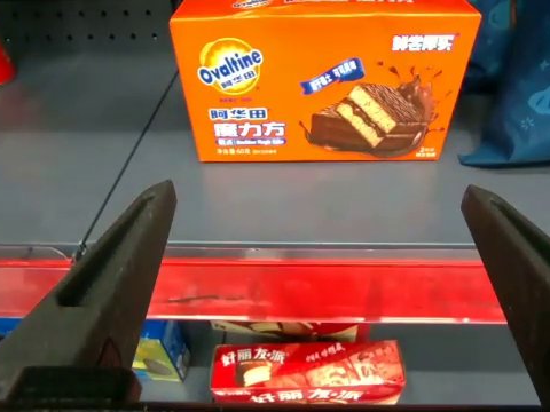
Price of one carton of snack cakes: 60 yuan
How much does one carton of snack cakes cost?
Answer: One carton of snack cakes costs 60 yuan.
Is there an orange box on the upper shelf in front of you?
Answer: Yes, there is.
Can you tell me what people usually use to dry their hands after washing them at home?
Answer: A hand towel.
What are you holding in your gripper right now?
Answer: My gripper is open and isn't holding anything.
depth from camera for the surface at (393, 394)
Answer: 0.470 meters
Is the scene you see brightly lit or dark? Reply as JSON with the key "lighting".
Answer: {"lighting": "brightly lit"}
